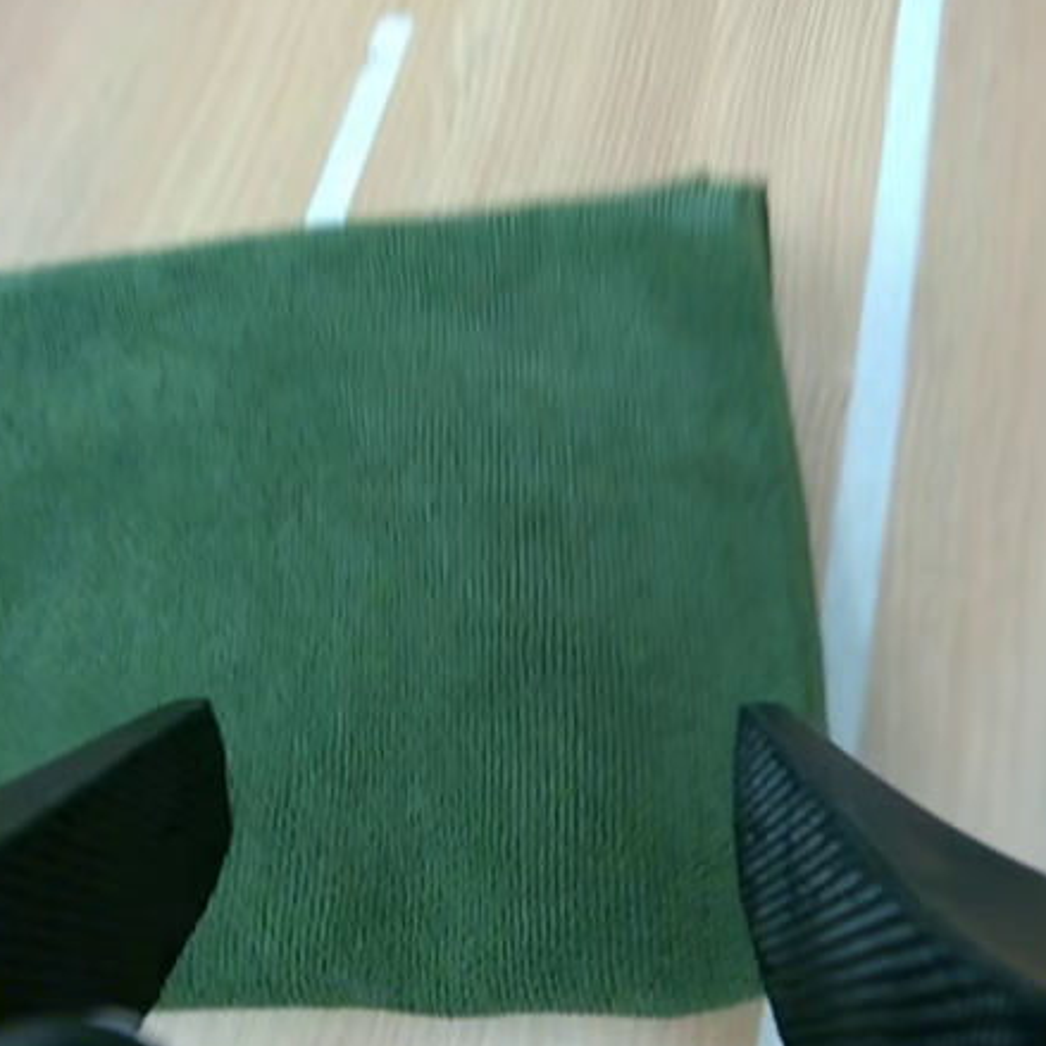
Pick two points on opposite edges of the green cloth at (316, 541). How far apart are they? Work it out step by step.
Physical size ≈ 19.2 cm
Opposite edges: (316, 232), (316, 1004)
Size in pixels = 1004 - 232 = 772 px
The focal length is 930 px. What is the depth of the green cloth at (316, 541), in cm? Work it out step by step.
Distance = focal length * physical size / size in pixels = 930 * 19.2 / 772 = 23.1 cm
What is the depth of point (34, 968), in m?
0.077
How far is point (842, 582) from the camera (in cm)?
21.8
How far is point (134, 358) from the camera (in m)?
0.255
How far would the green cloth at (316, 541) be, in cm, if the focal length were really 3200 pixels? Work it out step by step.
Distance = focal length * physical size / size in pixels = 3200 * 19.2 / 772 = 79.6 cm
